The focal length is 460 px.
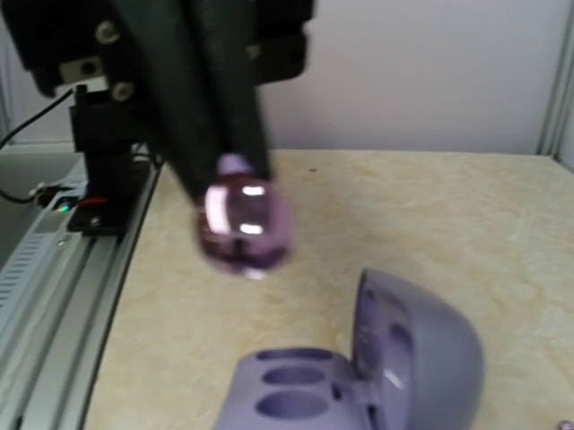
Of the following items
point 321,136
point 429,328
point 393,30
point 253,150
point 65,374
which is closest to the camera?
point 429,328

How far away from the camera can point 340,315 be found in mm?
396

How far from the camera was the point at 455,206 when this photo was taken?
1.948 feet

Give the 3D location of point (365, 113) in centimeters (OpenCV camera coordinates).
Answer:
(14.6, -18.0, 79.0)

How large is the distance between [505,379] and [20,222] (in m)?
0.537

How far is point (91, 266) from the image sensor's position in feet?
1.445

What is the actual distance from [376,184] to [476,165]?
220 mm

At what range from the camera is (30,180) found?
0.611 metres

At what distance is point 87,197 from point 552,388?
1.764ft

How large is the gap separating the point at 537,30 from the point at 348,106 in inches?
15.31

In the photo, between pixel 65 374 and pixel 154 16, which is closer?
pixel 154 16

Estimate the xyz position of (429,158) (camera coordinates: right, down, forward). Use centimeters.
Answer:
(24.7, -9.7, 75.0)

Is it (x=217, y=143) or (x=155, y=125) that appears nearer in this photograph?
(x=217, y=143)

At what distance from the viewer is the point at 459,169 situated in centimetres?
71.1

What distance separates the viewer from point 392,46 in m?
0.738

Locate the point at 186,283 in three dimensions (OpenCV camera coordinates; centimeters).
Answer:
(-9.1, 6.5, 42.6)

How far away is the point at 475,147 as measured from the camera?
33.23 inches

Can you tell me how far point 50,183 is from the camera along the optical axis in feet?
1.987

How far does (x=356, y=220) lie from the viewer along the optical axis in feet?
1.802

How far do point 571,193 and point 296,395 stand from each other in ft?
2.417

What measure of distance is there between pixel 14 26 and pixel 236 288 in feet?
1.089

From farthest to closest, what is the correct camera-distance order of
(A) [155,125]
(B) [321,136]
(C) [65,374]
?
(B) [321,136]
(C) [65,374]
(A) [155,125]

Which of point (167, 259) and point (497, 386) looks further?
point (167, 259)
